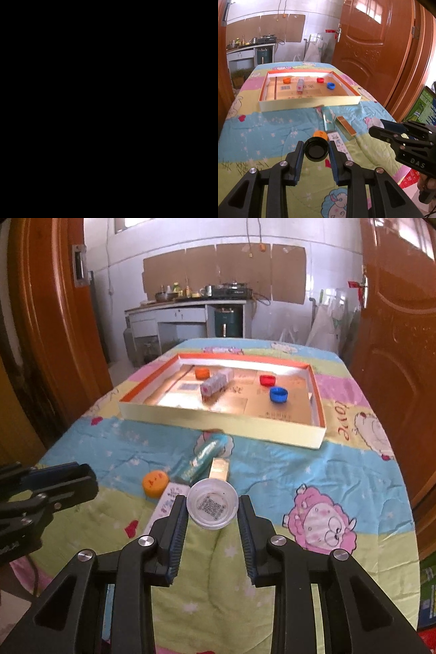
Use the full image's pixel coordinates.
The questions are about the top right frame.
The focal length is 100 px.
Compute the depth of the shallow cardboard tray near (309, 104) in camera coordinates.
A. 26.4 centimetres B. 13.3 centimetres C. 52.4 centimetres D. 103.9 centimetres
A. 26.4 centimetres
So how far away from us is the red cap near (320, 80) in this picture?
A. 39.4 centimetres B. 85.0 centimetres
A. 39.4 centimetres
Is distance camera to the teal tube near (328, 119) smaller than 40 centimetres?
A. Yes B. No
A. Yes
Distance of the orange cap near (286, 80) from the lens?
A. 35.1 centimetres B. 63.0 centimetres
A. 35.1 centimetres
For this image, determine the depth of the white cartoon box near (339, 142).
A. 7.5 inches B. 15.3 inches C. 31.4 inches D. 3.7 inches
A. 7.5 inches
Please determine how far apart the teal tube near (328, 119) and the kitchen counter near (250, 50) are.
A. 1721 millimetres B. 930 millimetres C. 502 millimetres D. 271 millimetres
A. 1721 millimetres
